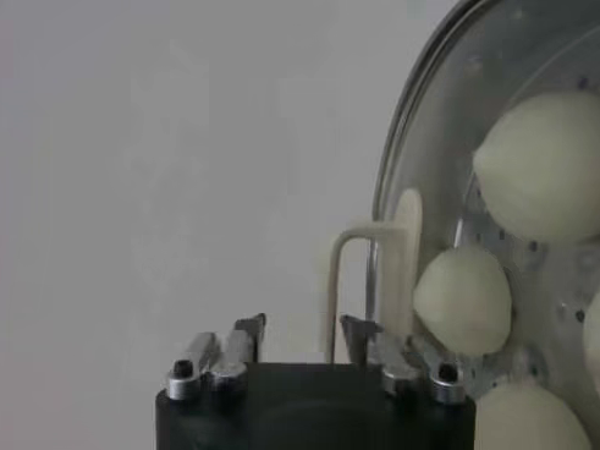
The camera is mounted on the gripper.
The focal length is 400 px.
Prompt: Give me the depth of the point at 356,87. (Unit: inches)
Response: around 20.2 inches

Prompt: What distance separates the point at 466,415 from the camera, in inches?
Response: around 5.6 inches

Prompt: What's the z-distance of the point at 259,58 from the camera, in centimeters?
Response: around 50.1 centimeters

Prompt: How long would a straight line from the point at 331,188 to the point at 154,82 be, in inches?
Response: around 10.2 inches

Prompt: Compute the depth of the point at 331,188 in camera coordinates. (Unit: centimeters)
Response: around 52.2 centimeters

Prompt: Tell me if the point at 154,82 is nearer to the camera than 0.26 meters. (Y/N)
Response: N

